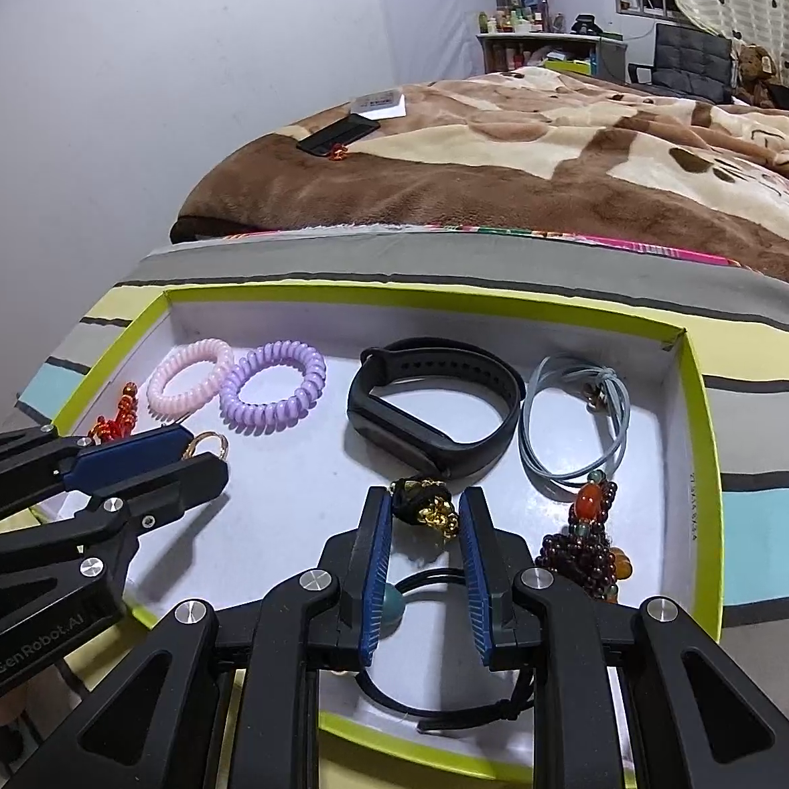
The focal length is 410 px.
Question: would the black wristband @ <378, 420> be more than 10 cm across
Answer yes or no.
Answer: no

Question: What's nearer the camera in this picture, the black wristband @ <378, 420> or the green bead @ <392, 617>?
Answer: The green bead is in front.

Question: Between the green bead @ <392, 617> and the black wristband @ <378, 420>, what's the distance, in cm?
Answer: Estimated: 6.5 cm.

